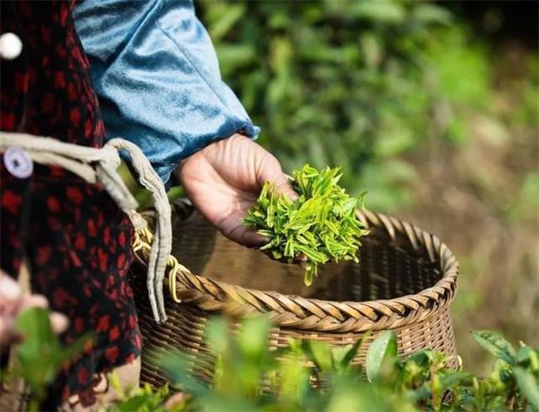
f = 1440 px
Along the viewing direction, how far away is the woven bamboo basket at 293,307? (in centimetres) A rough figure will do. 122 centimetres.
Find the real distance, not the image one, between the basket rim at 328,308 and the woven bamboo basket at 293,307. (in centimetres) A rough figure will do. Around 3 centimetres, point to point.
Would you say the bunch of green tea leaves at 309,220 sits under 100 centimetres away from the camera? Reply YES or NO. NO
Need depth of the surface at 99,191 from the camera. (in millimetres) Depth: 1102 millimetres.
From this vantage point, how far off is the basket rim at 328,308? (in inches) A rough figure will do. Looks like 48 inches.
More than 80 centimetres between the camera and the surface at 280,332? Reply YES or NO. YES
